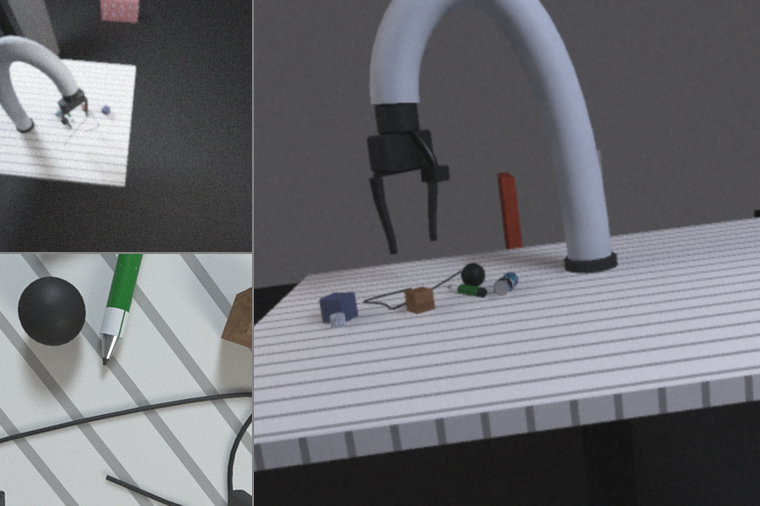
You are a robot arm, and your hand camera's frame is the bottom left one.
<question>Distance from the end of the fingers to the marker, please. In inches, please. Tell me briefly.</question>
<answer>4.4 in from the fingertips.</answer>
<question>I need to line up with the ball. How far sideways (inches)? Tell me briefly.</question>
<answer>Something like 1.2 in to the left.</answer>
<question>Forward gap along the gripper's axis between gripper tips and the ball (inches)? Tell me briefly.</question>
<answer>Estimated 1.3 in.</answer>
